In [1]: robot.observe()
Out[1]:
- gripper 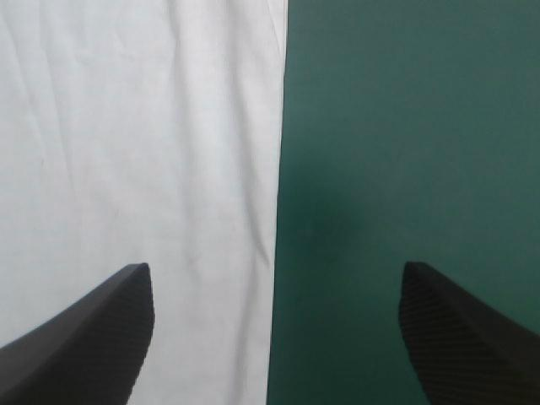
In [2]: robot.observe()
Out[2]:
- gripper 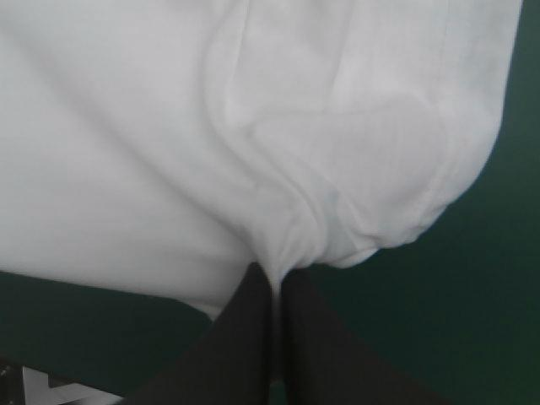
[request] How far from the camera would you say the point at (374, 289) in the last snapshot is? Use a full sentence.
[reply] The point at (374, 289) in the last snapshot lies at roughly 177mm from the camera.
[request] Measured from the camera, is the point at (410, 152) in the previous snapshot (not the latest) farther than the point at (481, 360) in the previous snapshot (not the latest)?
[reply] yes
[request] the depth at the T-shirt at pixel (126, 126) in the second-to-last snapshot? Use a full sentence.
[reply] The picture puts the T-shirt at pixel (126, 126) in the second-to-last snapshot at a depth of 253mm.
